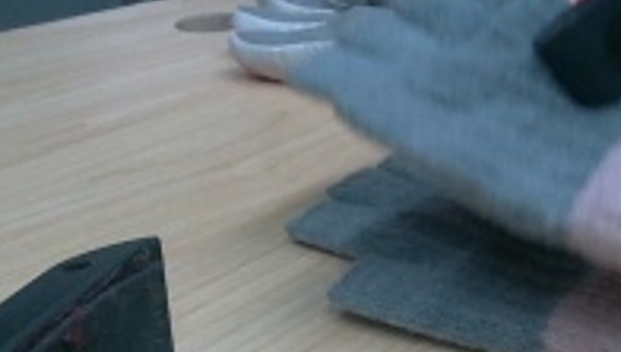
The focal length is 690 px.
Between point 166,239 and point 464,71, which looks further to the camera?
point 166,239

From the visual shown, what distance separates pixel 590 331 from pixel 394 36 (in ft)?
0.352

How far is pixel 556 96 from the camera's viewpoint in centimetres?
17.8

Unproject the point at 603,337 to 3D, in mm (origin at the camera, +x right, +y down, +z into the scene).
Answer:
(77, 42, 169)

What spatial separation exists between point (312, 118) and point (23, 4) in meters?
1.455

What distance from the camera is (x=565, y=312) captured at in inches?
7.12

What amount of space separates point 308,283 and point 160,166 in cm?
11.2

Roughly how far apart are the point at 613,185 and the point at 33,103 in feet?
1.037

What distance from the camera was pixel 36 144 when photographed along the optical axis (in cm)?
33.7

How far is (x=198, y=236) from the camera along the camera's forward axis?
254mm

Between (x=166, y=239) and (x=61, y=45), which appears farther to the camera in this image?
(x=61, y=45)

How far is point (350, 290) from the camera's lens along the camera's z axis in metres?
0.207

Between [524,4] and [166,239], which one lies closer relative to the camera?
[524,4]

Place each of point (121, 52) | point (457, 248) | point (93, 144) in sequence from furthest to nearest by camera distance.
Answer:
point (121, 52)
point (93, 144)
point (457, 248)

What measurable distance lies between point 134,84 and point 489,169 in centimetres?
27.5

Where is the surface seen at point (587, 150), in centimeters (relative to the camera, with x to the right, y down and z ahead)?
(6.8, -0.7, 16.2)

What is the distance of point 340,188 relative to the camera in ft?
0.877

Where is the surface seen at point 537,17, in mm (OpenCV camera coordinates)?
(67, -47, 201)

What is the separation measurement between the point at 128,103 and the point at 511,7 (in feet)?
0.749

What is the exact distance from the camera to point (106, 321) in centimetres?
8.0

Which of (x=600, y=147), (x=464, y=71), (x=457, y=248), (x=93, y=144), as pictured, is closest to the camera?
(x=600, y=147)

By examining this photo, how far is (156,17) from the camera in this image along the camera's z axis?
1.715 ft

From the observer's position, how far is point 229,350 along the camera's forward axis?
0.198 meters
